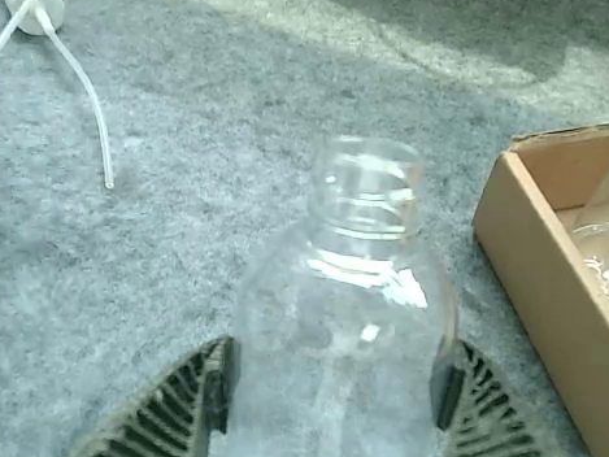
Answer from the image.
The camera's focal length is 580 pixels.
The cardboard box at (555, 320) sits 7.0 inches from the camera.
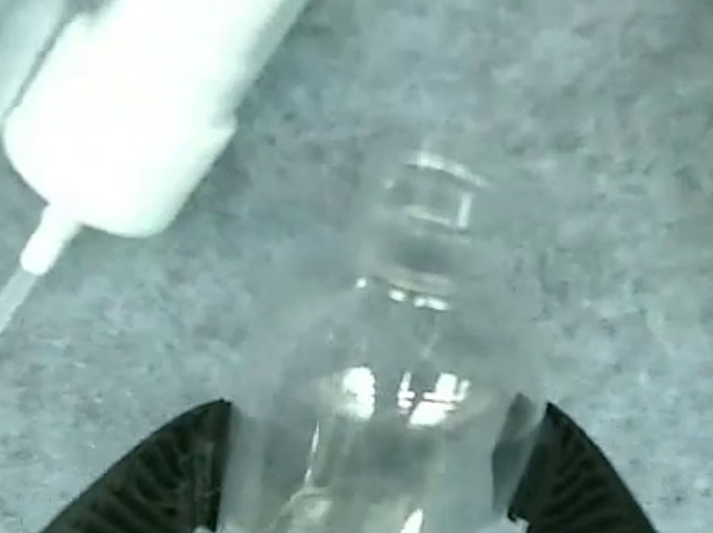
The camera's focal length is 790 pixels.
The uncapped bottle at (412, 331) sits 4.7 inches from the camera.
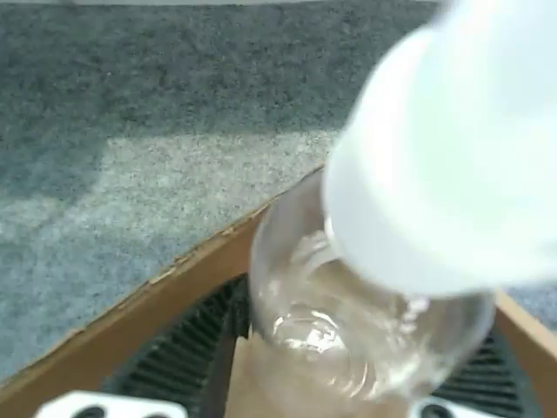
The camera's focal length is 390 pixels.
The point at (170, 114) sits 7.4 inches from the camera.
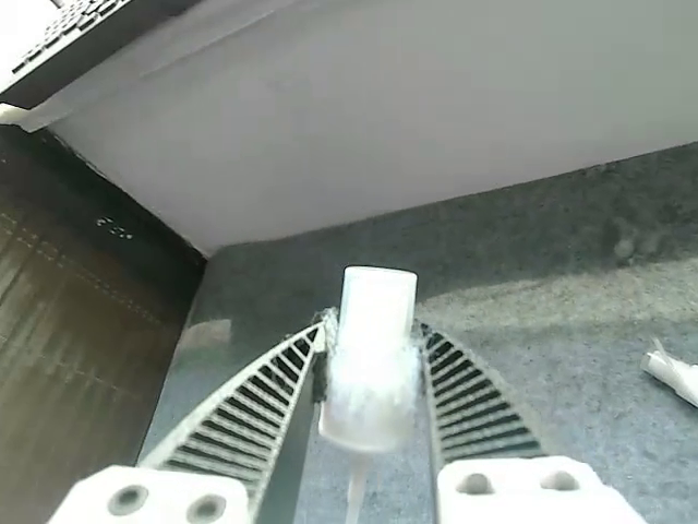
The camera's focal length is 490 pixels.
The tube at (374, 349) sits 4.8 inches from the camera.
